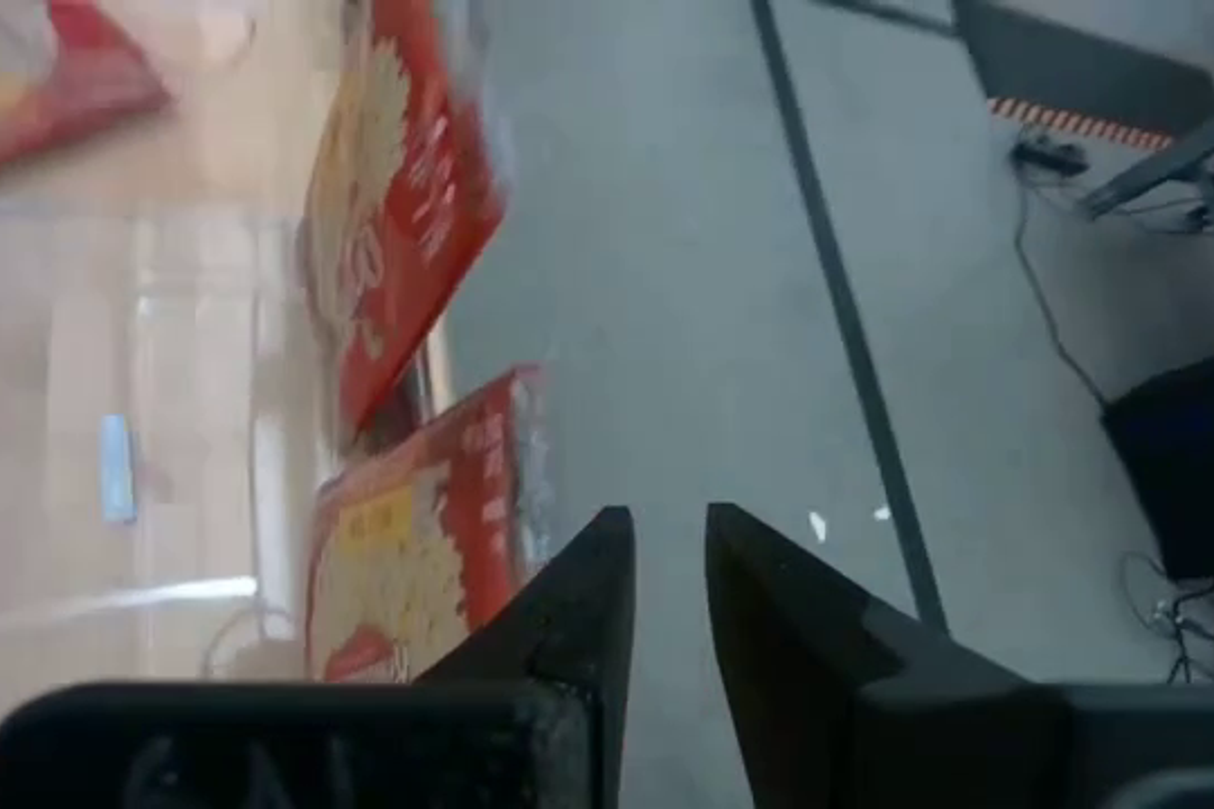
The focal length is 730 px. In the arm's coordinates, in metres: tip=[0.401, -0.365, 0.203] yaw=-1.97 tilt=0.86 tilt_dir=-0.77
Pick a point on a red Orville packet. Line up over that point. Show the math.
Red Orville packet: pixel (428, 520)
Where the gripper would land: (418, 652)
Error right in the image ≈ -0.023 m
Error up in the image ≈ 0.016 m
Image right, in the arm's axes = (cos(yaw), sin(yaw)) = (cos(-1.97), sin(-1.97)) = (-0.389, -0.921)
Image up, in the arm's axes = (-sin(yaw), cos(yaw)) = (0.921, -0.389)
Move = error right · image right + error up · image up = -0.023 · (-0.389, -0.921) + 0.016 · (0.921, -0.389) = (0.024, 0.015) m
Target = tip + move = (0.401, -0.365) + (0.024, 0.015) = (0.425, -0.350) m
Distance to move = √(0.024² + 0.015²) = 0.028 m
Lined up to begin with (within 0.02 m)? 0.028 ≥ 0.02, so no
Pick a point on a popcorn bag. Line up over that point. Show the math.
Popcorn bag: pixel (408, 176)
Where the gripper would land: (418, 652)
Error right in the image ≈ -0.040 m
Error up in the image ≈ 0.097 m
Image right, in the arm's axes = (cos(yaw), sin(yaw)) = (cos(-1.97), sin(-1.97)) = (-0.389, -0.921)
Image up, in the arm's axes = (-sin(yaw), cos(yaw)) = (0.921, -0.389)
Move = error right · image right + error up · image up = -0.040 · (-0.389, -0.921) + 0.097 · (0.921, -0.389) = (0.105, -0.001) m
Target = tip + move = (0.401, -0.365) + (0.105, -0.001) = (0.506, -0.366) m
Distance to move = √(0.105² + (-0.001)²) = 0.105 m
Lined up to begin with (within 0.02 m)? 0.105 ≥ 0.02, so no
